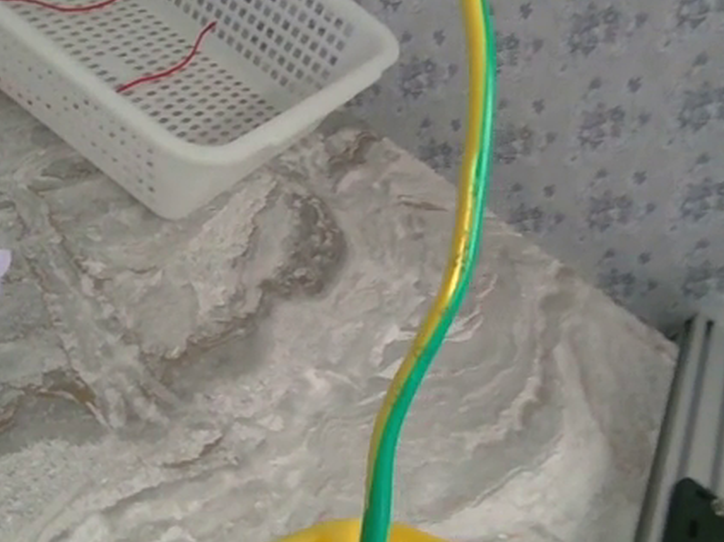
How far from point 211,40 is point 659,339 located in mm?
495

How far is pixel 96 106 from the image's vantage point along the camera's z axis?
390 mm

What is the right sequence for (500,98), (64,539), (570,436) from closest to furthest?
(64,539), (570,436), (500,98)

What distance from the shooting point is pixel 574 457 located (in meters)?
0.491

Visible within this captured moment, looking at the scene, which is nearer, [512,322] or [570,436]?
[570,436]

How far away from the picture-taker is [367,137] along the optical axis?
643mm

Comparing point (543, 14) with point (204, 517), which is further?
point (543, 14)

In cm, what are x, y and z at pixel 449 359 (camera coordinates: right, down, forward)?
(6.6, 6.7, 50.4)

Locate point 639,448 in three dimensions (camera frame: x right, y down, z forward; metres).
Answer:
(0.218, 0.140, 0.522)

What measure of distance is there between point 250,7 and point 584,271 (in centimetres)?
41.9

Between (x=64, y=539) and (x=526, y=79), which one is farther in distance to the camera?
(x=526, y=79)

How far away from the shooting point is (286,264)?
50.3 centimetres

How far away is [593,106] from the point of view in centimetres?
62.0

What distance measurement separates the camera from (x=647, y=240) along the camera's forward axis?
660mm

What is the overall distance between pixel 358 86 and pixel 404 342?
19.0cm

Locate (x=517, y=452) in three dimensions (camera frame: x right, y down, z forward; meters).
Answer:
(0.111, 0.130, 0.474)

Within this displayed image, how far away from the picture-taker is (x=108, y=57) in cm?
56.4

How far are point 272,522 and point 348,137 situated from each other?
0.373 metres

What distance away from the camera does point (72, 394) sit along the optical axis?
378 mm

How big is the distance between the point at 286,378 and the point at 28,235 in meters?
0.192

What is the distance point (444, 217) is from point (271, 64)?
0.679ft

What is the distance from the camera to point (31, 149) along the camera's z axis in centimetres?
47.9

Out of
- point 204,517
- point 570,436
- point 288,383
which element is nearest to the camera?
point 204,517
